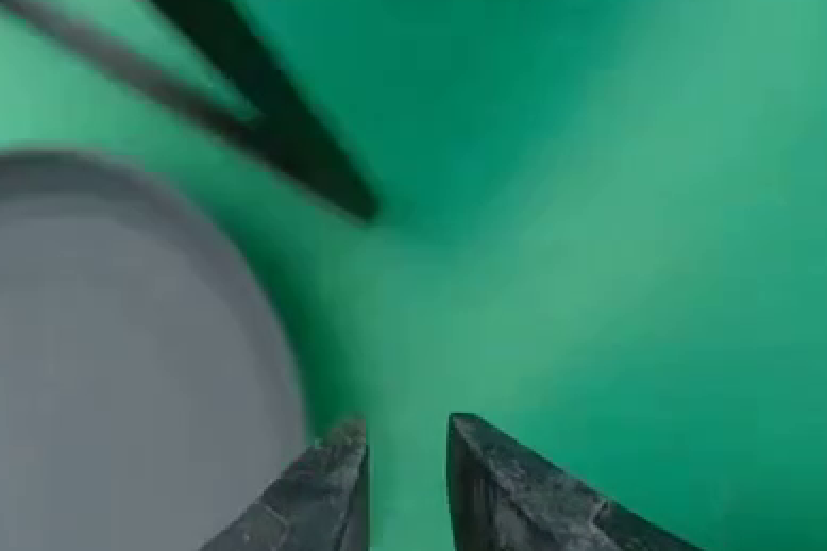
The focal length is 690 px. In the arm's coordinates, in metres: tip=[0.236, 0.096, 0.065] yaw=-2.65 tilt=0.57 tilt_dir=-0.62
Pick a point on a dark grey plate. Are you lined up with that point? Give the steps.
Dark grey plate: pixel (9, 362)
Where the gripper would land: (476, 436)
Error right in the image ≈ -0.163 m
Error up in the image ≈ 0.025 m
Image right, in the arm's axes = (cos(yaw), sin(yaw)) = (cos(-2.65), sin(-2.65)) = (-0.882, -0.472)
Image up, in the arm's axes = (-sin(yaw), cos(yaw)) = (0.472, -0.882)
Move = error right · image right + error up · image up = -0.163 · (-0.882, -0.472) + 0.025 · (0.472, -0.882) = (0.156, 0.055) m
New position = tip + move = (0.236, 0.096) + (0.156, 0.055) = (0.392, 0.151) m
Length of the move = √(0.156² + 0.055²) = 0.165 m
Lined up (within 0.02 m)? 0.165 ≥ 0.02, so no
